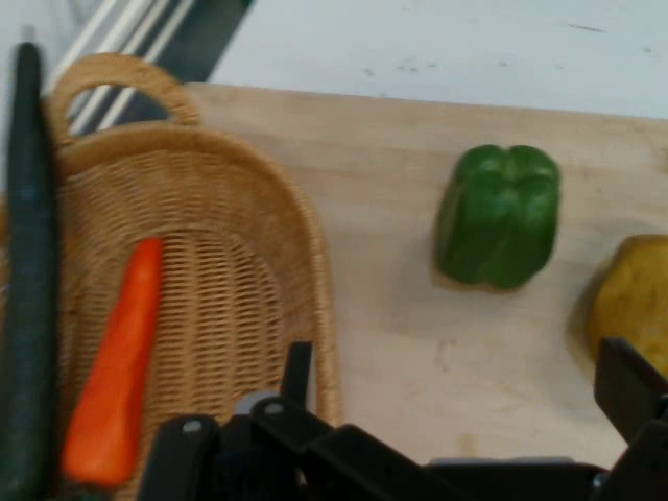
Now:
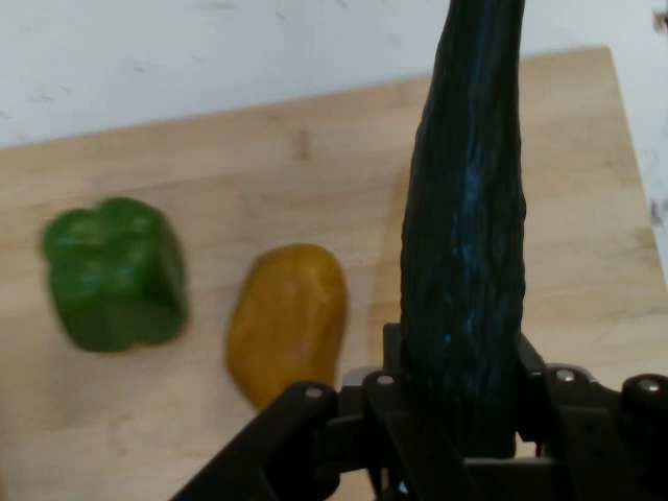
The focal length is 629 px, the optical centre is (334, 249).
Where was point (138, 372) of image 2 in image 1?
[470, 308]
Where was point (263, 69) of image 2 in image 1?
[631, 92]
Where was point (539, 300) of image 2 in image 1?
out of view
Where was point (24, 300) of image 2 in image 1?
[380, 223]
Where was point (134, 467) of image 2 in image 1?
[452, 385]
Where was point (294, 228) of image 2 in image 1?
[646, 228]
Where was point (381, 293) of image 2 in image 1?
out of view
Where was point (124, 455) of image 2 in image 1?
[445, 372]
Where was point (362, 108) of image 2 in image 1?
out of view
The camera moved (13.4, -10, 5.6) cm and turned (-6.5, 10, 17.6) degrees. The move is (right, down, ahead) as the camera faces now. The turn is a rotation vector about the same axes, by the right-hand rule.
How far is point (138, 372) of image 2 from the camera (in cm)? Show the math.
Same point in image 1: (470, 308)
Lens distortion: small
With the camera's turn undone = (470, 308) rotated by (6.5, -10, -17.6) degrees = (360, 211)
Shift in x = 360 - 138 = 222 px
Pixels from centre = 360 - 334 = 26 px
Depth = (focal length · move right - pixels from centre · move ahead) / shift = (629 · 13.4 - 26 · 5.6) / 222 = (8428.6 - 145.6) / 222 = 8283 / 222 = 37.3 cm
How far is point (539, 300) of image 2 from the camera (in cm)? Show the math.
Same point in image 1: out of view, so can't triangulate
Depth by eye ≈ 35.7 cm
